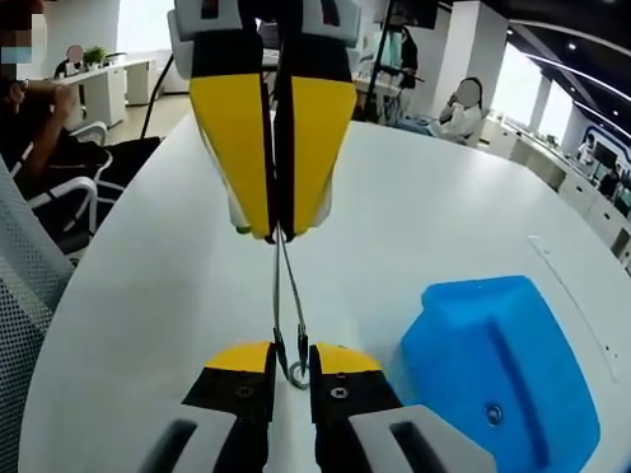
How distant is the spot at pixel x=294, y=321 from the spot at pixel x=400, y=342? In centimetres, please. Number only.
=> 7.6
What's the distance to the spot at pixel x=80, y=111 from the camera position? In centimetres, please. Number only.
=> 203.2
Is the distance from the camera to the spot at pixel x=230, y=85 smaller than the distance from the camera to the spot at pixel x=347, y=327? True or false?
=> true
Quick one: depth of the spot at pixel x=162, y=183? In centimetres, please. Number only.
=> 26.9
